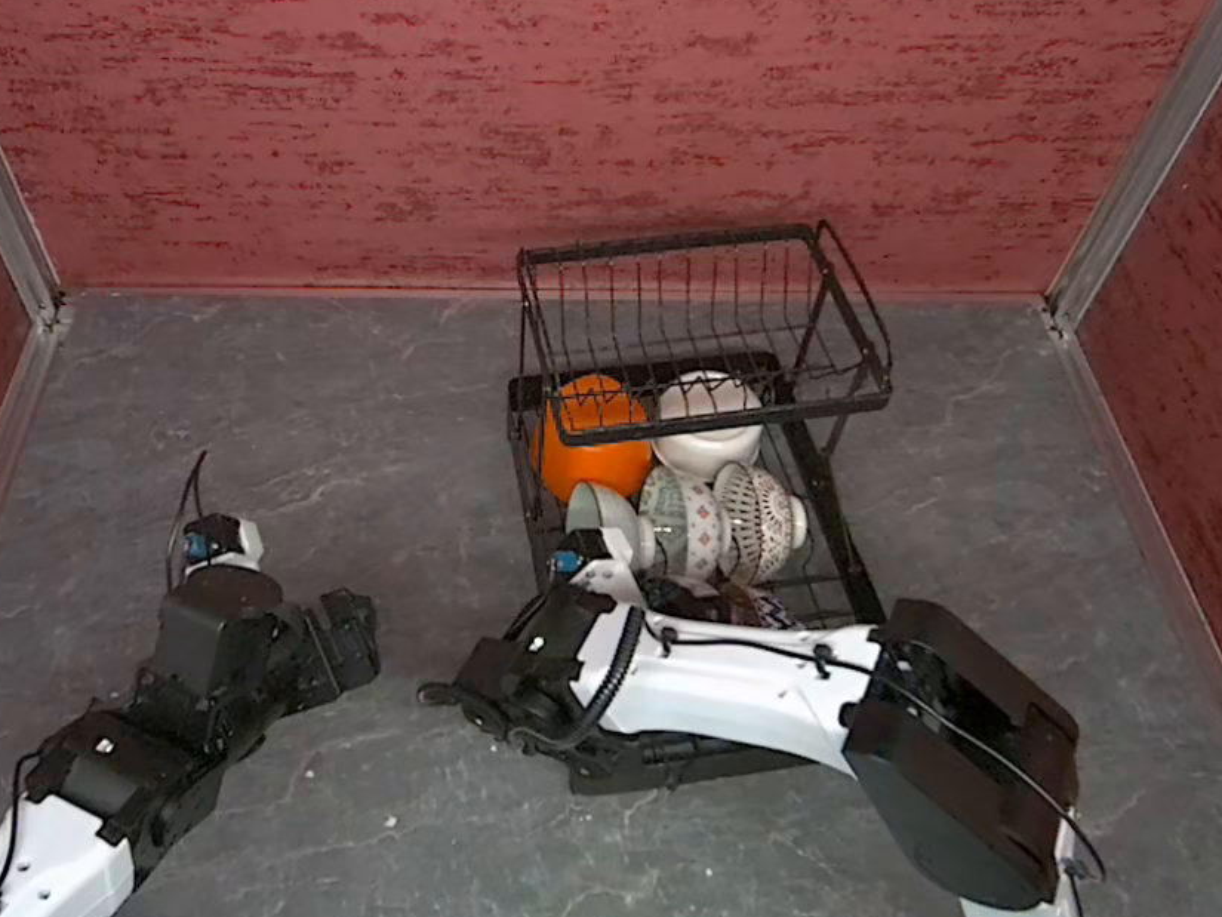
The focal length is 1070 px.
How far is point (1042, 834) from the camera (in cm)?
49.3
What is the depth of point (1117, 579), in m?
1.01
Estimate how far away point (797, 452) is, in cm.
106.0
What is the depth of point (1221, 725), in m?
0.96
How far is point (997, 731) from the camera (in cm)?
52.0
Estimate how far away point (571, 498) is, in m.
0.99
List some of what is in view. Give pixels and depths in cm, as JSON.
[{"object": "white lattice patterned bowl", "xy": [760, 525], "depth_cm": 92.0}, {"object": "orange square bowl", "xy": [625, 470], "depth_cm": 100.6}, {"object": "black wire dish rack", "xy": [625, 345], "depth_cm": 92.9}]
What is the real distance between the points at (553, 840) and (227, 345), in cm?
63.8
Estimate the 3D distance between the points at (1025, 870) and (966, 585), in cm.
55.9
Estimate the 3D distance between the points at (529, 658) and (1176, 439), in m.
0.81
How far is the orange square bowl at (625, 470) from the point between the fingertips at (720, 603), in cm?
18.8
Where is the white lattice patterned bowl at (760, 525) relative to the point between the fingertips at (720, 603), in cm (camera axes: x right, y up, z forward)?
4.7, 5.5, 6.5
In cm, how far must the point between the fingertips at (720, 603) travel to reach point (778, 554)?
9.9
